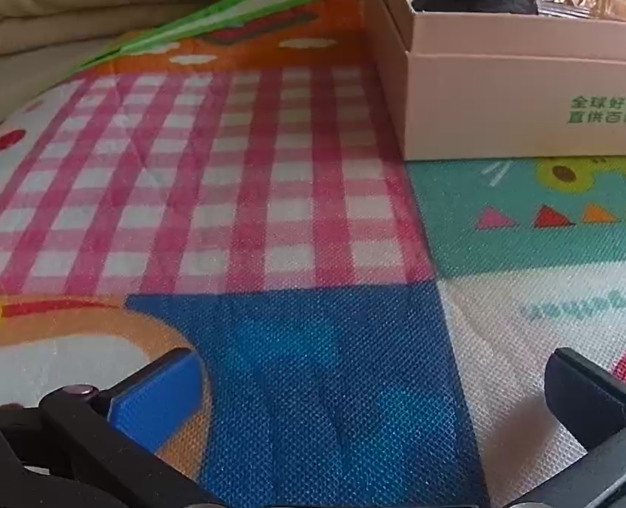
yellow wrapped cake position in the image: Not in the image
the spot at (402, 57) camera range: 22.6 centimeters
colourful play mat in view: Yes
